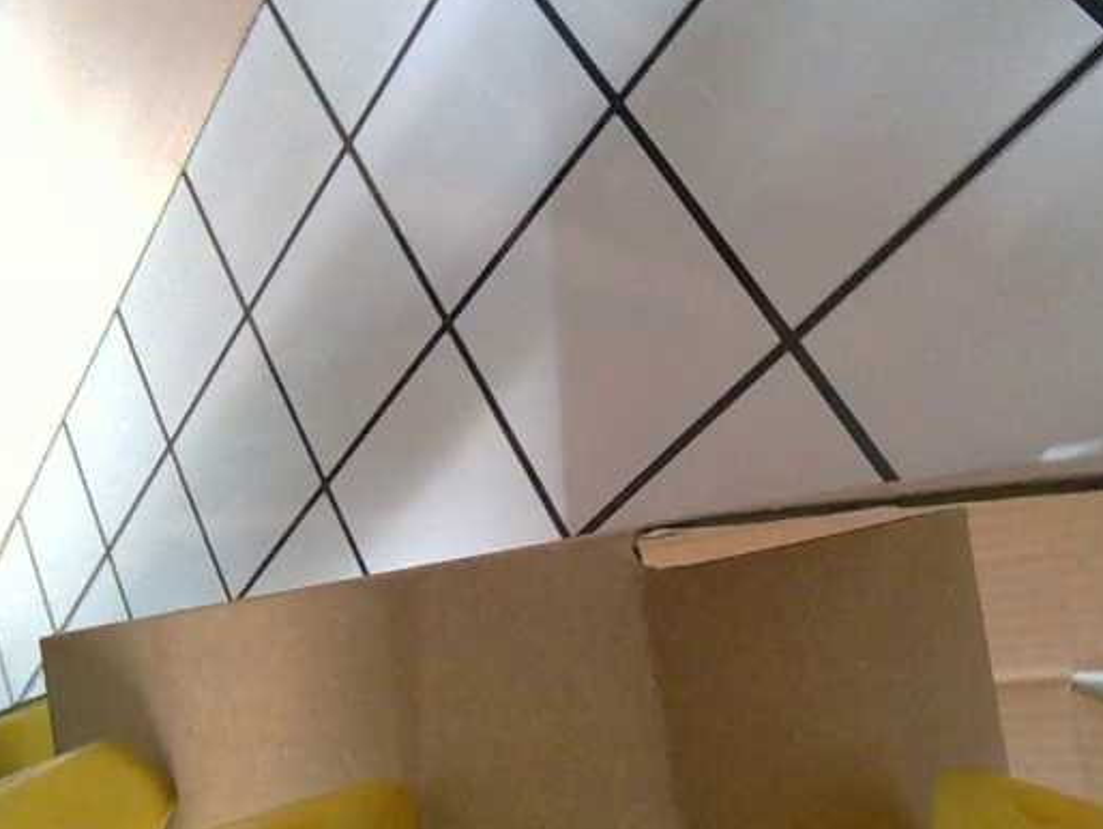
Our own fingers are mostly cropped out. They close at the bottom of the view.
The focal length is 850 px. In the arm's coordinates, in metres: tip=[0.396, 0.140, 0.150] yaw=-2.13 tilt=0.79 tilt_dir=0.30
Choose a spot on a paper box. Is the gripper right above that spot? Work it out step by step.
Paper box: pixel (608, 763)
Going straight down, the gripper lands at: (666, 824)
Offset right in the image ≈ 0.006 m (measured parallel to the ground, though from here the point appears left of the landing spot)
Offset up in the image ≈ 0.011 m
Image right, in the arm's axes = (cos(yaw), sin(yaw)) = (cos(-2.13), sin(-2.13)) = (-0.531, -0.848)
Image up, in the arm's axes = (-sin(yaw), cos(yaw)) = (0.848, -0.531)
Move = offset right × image right + offset up × image up = 0.006 × (-0.531, -0.848) + 0.011 × (0.848, -0.531) = (0.006, -0.011) m
Target = tip + move = (0.396, 0.140) + (0.006, -0.011) = (0.402, 0.129) m
Length of the move = √(0.006² + (-0.011)²) = 0.013 m
Lined up (within 0.02 m)? 0.013 < 0.02, so yes
